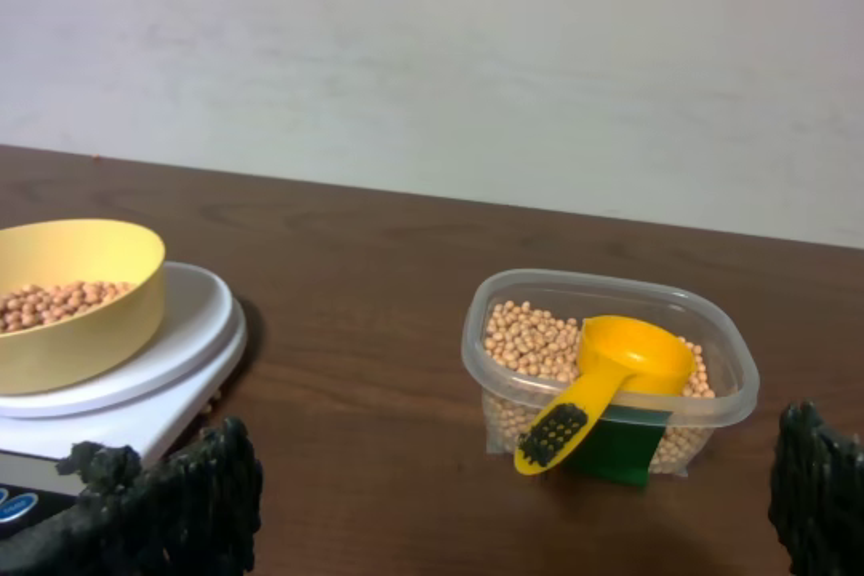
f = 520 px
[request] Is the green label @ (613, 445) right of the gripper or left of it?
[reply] right
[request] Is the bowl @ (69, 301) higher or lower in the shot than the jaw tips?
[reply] Higher.
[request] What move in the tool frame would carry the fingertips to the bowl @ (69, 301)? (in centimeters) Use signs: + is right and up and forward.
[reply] -26, -7, 20
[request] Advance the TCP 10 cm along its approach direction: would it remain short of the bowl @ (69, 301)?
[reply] Yes.
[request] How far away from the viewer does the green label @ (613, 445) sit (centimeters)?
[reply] 28
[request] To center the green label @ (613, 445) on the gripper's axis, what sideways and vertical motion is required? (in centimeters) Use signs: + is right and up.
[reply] 6, -12
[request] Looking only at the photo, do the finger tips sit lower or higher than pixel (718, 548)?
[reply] Higher.
